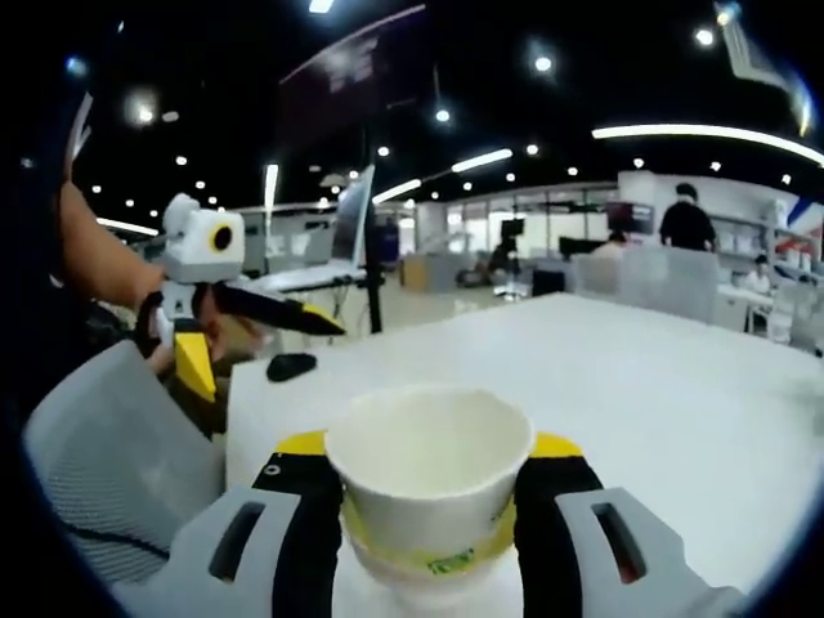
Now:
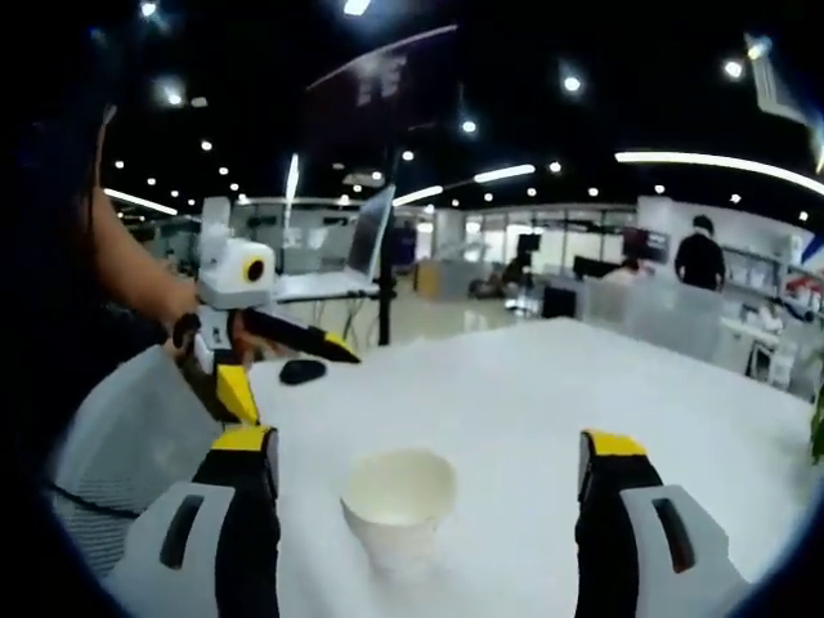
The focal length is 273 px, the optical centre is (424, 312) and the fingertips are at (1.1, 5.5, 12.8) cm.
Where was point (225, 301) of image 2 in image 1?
[192, 274]
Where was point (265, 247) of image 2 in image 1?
[235, 216]
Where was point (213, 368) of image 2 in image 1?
[172, 341]
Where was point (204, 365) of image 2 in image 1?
[165, 341]
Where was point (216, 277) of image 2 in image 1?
[182, 248]
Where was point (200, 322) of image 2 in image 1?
[162, 296]
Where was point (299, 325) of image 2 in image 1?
[274, 298]
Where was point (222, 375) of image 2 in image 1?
[179, 344]
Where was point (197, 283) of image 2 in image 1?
[162, 261]
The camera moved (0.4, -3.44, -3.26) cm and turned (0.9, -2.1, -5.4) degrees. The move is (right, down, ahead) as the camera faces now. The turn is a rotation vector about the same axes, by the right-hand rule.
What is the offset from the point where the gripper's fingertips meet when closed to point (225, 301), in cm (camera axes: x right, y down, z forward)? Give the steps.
Match in image 1: (192, 274)
Lens distortion: too large to triangulate
Depth ~ 20.2 cm
Right of the camera ~ -18.3 cm
Down from the camera ~ -1.0 cm
Offset = (right, down, depth) - fingertips = (-18.3, -1.0, 20.2) - (1.1, 5.5, 12.8) = (-19.4, -6.5, 7.4) cm
Is that point where the fingertips would close? no
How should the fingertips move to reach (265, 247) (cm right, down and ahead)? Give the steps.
Match in image 1: (235, 216)
Lens distortion: too large to triangulate
Depth ~ 23.1 cm
Right of the camera ~ -15.7 cm
Down from the camera ~ -6.4 cm
Offset = (right, down, depth) - fingertips = (-15.7, -6.4, 23.1) - (1.1, 5.5, 12.8) = (-16.8, -11.9, 10.3) cm
Is that point where the fingertips would close? no
